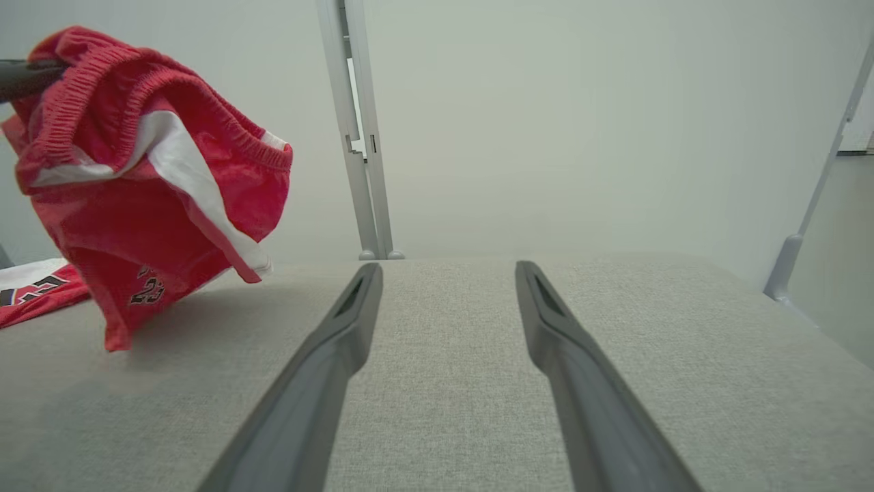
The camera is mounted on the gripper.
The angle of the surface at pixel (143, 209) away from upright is 19 degrees.
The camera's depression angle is 25 degrees.
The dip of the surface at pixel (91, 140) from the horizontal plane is 79 degrees.
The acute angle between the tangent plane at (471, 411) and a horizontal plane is 0 degrees.
